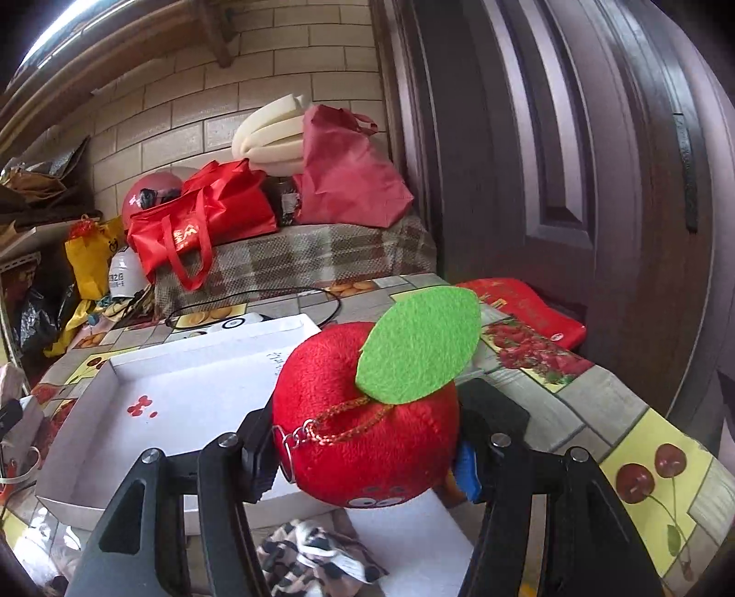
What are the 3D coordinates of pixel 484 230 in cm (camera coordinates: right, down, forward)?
(32.4, -21.7, 69.3)

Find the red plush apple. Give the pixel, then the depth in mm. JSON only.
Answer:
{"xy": [368, 413], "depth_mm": 75}

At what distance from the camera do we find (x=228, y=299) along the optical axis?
2.080 feet

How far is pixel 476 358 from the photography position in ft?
0.970

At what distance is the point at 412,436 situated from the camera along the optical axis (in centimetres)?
7.3

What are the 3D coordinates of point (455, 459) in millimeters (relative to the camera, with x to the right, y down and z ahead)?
(30, 49, 80)

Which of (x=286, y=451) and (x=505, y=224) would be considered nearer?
(x=286, y=451)

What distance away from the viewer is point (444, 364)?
7.4 centimetres

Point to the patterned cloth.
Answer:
(317, 560)

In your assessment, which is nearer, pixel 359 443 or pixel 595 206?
pixel 359 443

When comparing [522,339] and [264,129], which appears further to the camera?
[264,129]

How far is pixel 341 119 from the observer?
24.51 inches

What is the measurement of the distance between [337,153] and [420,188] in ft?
0.830

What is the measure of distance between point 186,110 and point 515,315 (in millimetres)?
1235

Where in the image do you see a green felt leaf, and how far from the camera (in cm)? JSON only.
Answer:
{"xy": [418, 345], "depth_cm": 7.5}

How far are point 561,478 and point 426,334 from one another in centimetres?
6.2

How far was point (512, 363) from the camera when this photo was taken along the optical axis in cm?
27.4

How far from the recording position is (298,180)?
0.715 metres

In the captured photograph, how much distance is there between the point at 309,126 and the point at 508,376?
24.82 inches

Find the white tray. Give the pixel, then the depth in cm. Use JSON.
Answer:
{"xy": [184, 395], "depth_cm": 26.1}

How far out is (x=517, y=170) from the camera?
56.3cm
